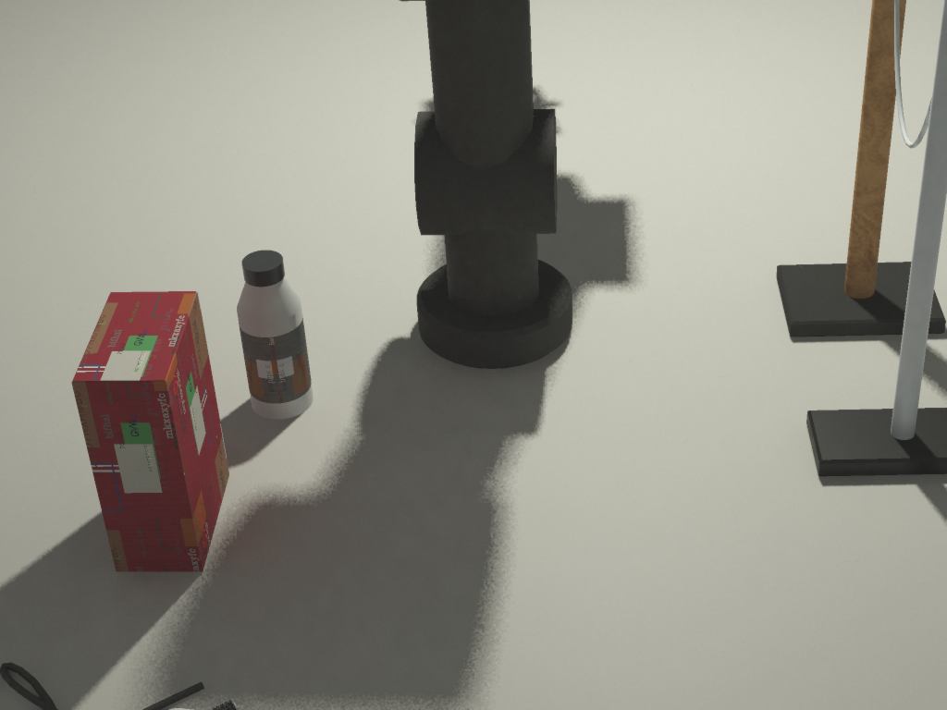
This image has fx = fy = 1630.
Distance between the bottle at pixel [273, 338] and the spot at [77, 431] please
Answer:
17.4 centimetres
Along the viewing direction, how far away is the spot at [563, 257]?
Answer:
141.0 centimetres
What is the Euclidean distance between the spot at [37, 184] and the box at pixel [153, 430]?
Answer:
61.1 centimetres
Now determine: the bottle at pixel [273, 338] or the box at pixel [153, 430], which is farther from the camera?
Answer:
The bottle
